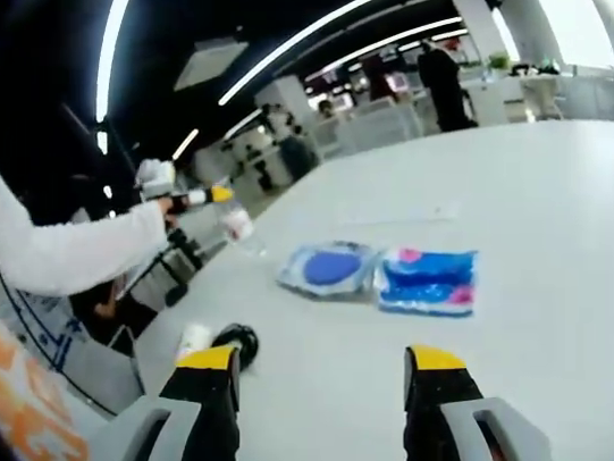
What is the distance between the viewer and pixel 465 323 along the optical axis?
8.22 inches

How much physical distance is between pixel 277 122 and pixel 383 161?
3.21 m

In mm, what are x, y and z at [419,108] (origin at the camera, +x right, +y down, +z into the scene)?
(1425, -1597, 2573)

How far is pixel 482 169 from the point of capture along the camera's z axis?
43.9 cm

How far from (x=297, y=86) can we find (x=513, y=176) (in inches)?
189.92

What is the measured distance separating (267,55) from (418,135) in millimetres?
3951

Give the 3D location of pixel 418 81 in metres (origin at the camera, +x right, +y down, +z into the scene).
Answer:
(1.405, -1.955, 2.428)

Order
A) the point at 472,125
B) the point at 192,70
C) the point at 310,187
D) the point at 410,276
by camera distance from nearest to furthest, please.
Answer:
the point at 410,276 → the point at 310,187 → the point at 472,125 → the point at 192,70

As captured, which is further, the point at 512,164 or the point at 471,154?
the point at 471,154

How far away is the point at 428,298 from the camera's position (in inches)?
10.21

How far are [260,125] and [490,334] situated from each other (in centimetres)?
491.7

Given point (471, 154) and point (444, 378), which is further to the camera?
point (471, 154)

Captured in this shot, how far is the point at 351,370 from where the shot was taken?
23.7cm

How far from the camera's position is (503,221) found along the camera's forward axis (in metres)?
0.29

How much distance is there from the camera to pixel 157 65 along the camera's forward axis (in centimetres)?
211.5

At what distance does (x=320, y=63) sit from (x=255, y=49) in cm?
142.2

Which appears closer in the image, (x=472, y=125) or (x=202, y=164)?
(x=472, y=125)

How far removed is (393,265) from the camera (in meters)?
0.31

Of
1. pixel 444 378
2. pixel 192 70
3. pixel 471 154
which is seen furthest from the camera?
pixel 192 70

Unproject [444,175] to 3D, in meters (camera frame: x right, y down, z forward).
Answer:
(0.333, -0.138, 0.508)

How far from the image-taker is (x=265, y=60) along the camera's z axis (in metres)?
3.57

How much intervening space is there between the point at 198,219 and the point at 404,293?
2.35 m

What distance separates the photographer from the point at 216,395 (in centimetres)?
6.3
